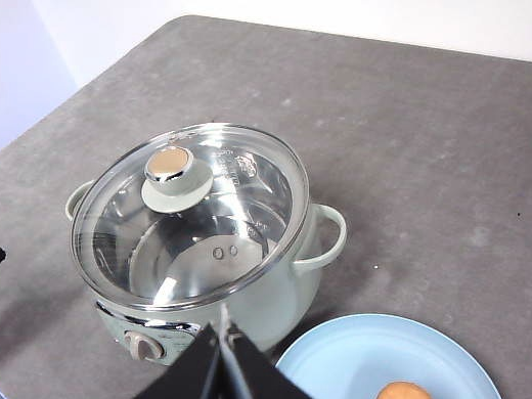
To get to the lid, must the blue plate @ (342,362) move right or left in the picture? -> Left
vertically in the picture, does the lid go down or up to reach the blue plate @ (342,362)? -> Down
Does the lid measure over 12 cm across? -> Yes
